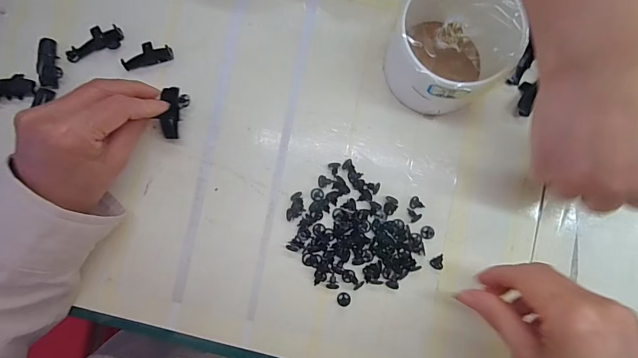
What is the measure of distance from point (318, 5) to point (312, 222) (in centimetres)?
19.1

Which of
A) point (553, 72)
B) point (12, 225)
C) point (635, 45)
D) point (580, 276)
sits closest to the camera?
point (635, 45)

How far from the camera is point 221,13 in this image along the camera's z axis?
1.048 ft

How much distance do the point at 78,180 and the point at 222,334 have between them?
15.9 centimetres

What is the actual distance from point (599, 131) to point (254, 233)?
0.802ft

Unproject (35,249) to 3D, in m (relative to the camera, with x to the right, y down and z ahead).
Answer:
(-0.183, 0.046, 0.239)

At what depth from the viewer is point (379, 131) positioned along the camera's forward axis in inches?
12.21

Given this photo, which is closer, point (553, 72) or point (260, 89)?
point (553, 72)

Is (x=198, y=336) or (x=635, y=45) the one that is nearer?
(x=635, y=45)

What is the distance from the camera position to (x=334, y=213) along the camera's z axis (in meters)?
0.30

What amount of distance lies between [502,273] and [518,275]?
0.47 inches

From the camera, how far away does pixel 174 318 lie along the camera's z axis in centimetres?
30.0

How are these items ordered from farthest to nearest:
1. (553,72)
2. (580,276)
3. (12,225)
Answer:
(580,276)
(12,225)
(553,72)

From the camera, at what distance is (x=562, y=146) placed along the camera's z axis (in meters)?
0.21

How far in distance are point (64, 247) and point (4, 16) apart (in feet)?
0.77

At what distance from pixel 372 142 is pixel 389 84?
0.05 m

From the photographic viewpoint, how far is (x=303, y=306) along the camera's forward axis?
299 millimetres

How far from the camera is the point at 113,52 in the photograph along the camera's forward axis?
319mm

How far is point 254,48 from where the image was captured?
31.9 cm

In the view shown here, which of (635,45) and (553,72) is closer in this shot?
(635,45)

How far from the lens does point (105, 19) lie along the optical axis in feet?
1.05

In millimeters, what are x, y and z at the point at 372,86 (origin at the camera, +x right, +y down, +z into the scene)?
(46, -80, 313)

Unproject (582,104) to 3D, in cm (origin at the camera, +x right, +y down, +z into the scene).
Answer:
(14.0, -4.0, 19.3)
